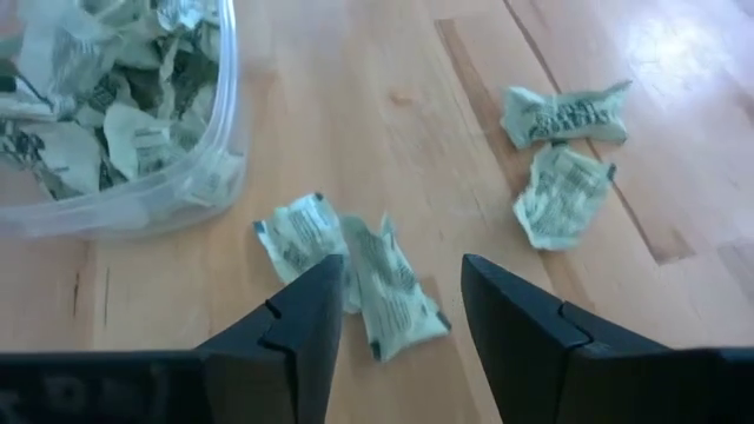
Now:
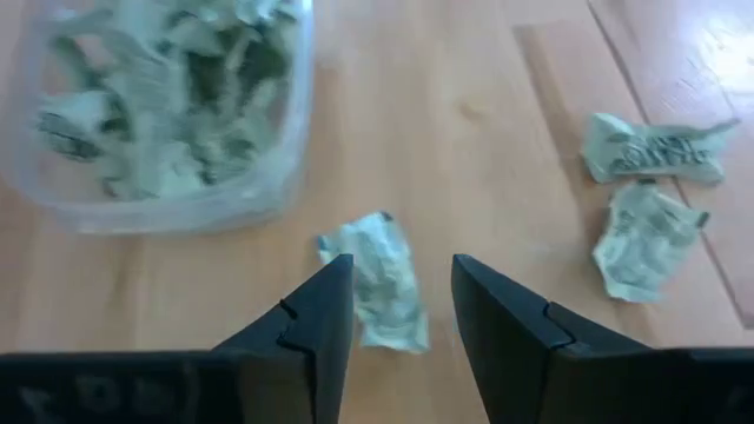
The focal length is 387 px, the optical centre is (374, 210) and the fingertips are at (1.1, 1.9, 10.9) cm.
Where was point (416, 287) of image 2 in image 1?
[347, 254]
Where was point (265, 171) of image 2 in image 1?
[195, 157]
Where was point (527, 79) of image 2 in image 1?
[449, 66]
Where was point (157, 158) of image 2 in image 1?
[94, 157]
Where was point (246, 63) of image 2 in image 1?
[177, 69]
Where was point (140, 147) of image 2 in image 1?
[77, 148]
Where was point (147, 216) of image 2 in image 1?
[89, 213]
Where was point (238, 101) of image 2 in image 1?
[174, 107]
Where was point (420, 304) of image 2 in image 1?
[351, 269]
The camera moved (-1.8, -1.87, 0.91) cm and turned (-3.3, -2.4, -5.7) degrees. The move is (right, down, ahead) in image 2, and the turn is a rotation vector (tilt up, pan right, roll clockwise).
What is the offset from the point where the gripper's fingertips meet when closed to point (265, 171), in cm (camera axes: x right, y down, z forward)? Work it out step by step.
In image 1: (195, 157)
Lens distortion: small
With the camera's turn undone = (195, 157) rotated by (3.3, 2.4, 5.7) degrees = (220, 119)
Parallax in y = 119 - 171 = -52 px
Pixels from centre = 119 - 210 = -91 px
Depth = (focal length · move down - pixels from centre · move ahead) / parallax = (387 · (-1.87) - (-91) · 0.91) / (-52) = (-723.69 - (-82.81)) / (-52) = -640.88 / (-52) = 12.3 cm
Right of the camera = (x - centre x) · depth / focal length = (265 - 374) · 12.3 / 387 = -3.5 cm
Down from the camera = (y - centre y) · depth / focal length = (171 - 210) · 12.3 / 387 = -1.2 cm
From the fingertips = (right, down, depth) - fingertips = (-3.5, -1.2, 12.3) - (1.1, 1.9, 10.9) = (-4.6, -3.1, 1.4) cm
Would the fingertips close on that exact spot? no
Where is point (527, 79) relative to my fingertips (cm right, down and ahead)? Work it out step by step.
In image 1: (449, 66)
Lens distortion: small
With the camera's turn undone = (449, 66) rotated by (3.3, 2.4, 5.7) degrees = (483, 48)
Parallax in x = 483 - 527 = -44 px
Pixels from centre = 483 - 374 = 109 px
Depth = (focal length · move right - pixels from centre · move ahead) / parallax = (387 · (-1.8) - 109 · 0.91) / (-44) = (-696.6 - 99.19) / (-44) = -795.79 / (-44) = 18.1 cm
Right of the camera = (x - centre x) · depth / focal length = (527 - 374) · 18.1 / 387 = 7.2 cm
Down from the camera = (y - centre y) · depth / focal length = (79 - 210) · 18.1 / 387 = -6.1 cm
From the fingertips = (right, down, depth) - fingertips = (7.2, -6.1, 18.1) - (1.1, 1.9, 10.9) = (6.1, -8.0, 7.2) cm
Would the fingertips close on that exact spot? no
